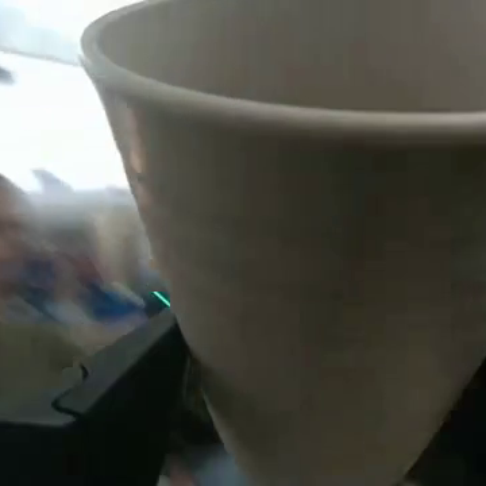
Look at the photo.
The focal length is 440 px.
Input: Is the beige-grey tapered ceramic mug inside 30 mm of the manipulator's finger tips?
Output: No.
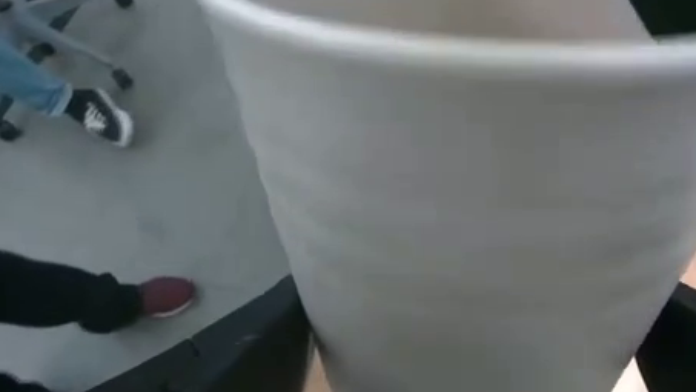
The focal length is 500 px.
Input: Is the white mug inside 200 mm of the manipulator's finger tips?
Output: Yes.
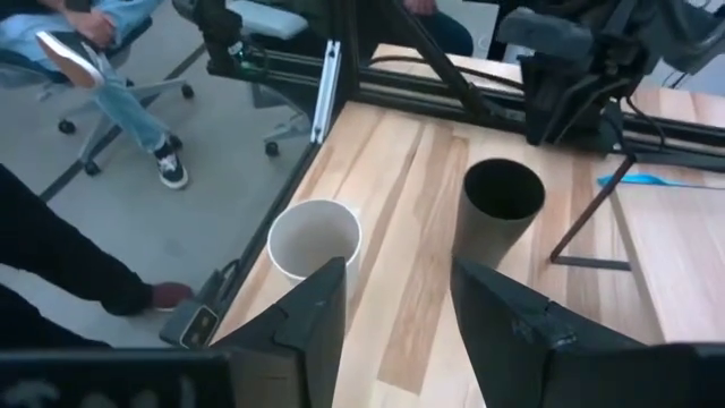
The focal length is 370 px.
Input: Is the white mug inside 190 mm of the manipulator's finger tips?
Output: No.
